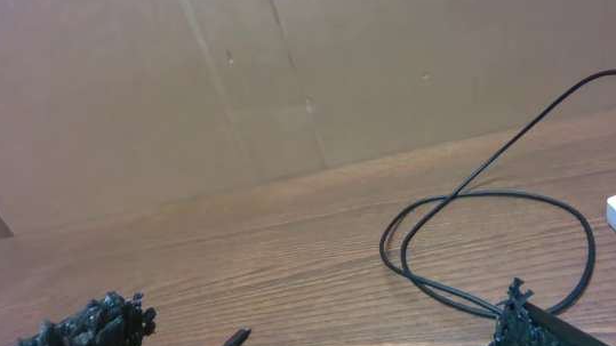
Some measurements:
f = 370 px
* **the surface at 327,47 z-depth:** 0.574 metres
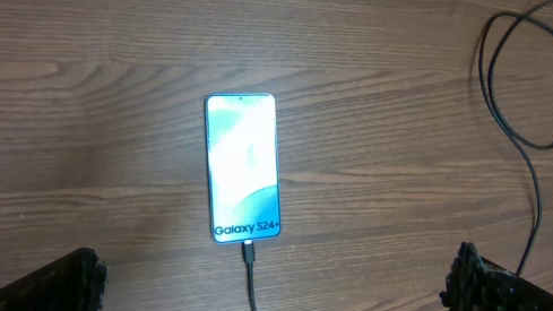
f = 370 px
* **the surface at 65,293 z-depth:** 0.082 metres
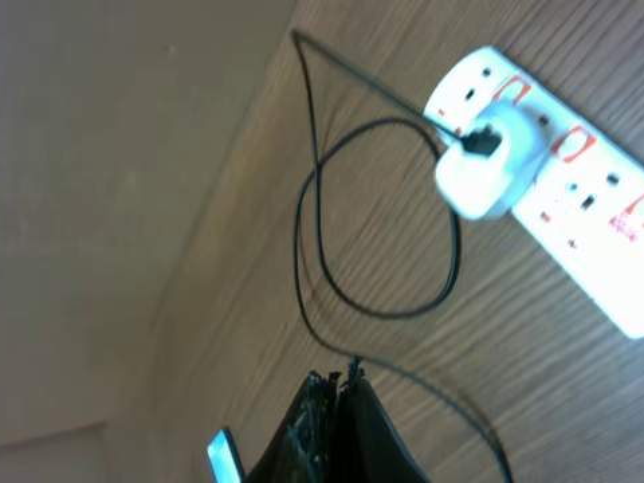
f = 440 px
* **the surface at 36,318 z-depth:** 0.735 metres
